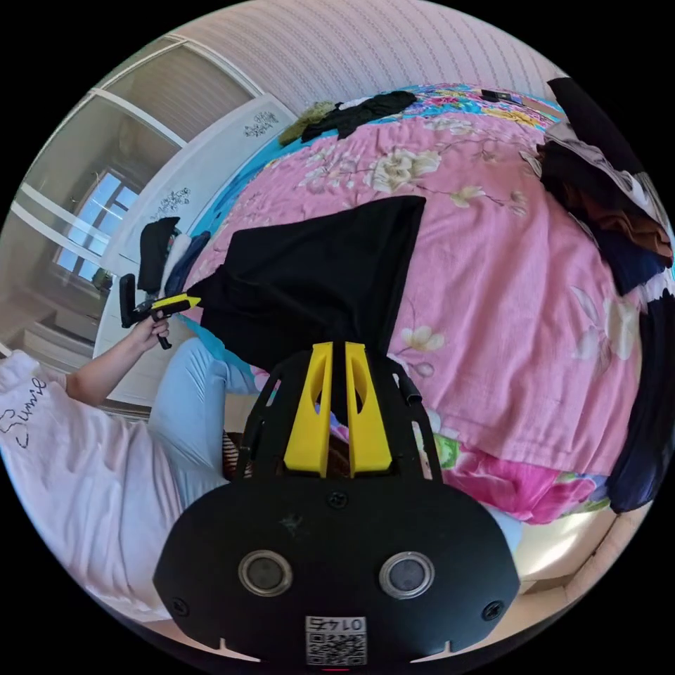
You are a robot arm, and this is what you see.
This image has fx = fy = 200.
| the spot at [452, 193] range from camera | 19.1 centimetres |
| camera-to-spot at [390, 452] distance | 6.1 centimetres |
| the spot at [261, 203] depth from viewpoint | 46.7 centimetres |
